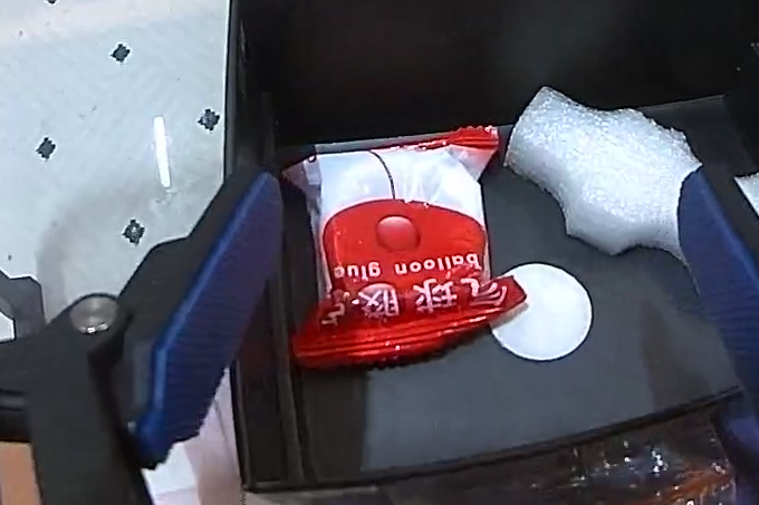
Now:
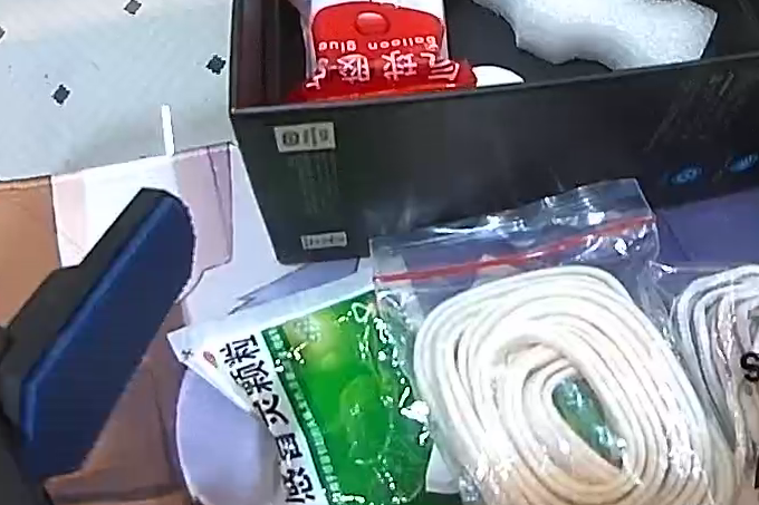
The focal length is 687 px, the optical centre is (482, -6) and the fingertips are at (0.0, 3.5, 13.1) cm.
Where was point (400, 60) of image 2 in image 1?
[436, 292]
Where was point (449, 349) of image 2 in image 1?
out of view
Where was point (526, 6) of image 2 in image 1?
[580, 192]
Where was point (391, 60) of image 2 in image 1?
[424, 293]
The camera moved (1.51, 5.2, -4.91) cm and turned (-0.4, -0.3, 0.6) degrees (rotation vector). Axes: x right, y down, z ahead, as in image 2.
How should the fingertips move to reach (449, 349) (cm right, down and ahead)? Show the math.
Same point in image 1: out of view, so can't triangulate
Depth by eye ≈ 14.8 cm
Right of the camera ≈ -0.8 cm
Down from the camera ≈ 8.5 cm
Offset = (right, down, depth) − fingertips = (-0.8, 8.5, 14.8) − (0.0, 3.5, 13.1) = (-0.8, 5.0, 1.7) cm
Between the fingers? no
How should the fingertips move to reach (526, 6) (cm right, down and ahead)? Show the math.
Same point in image 1: (580, 192)
Lens distortion: small
Corrected for the turn = (580, 192) rotated by (0.4, 0.3, -0.6) degrees = (586, 186)
Shift in y = 186 − 6 = 180 px
Pixels from centre = 186 − (-6) = 192 px
Depth = (focal length × move down − pixels from centre × move ahead) ÷ shift = (687 × 5.2 − 192 × (-4.91)) ÷ 180 = (3572.4 − (-942.72)) ÷ 180 = 4515.12 ÷ 180 = 25.1 cm
Right of the camera = (x − centre x) × depth ÷ focal length = (526 − 482) × 25.1 ÷ 687 = 1.6 cm
Down from the camera = (y − centre y) × depth ÷ focal length = (6 − (-6)) × 25.1 ÷ 687 = 0.4 cm
Offset = (right, down, depth) − fingertips = (1.6, 0.4, 25.1) − (0.0, 3.5, 13.1) = (1.6, -3.1, 12.0) cm
Between the fingers? no
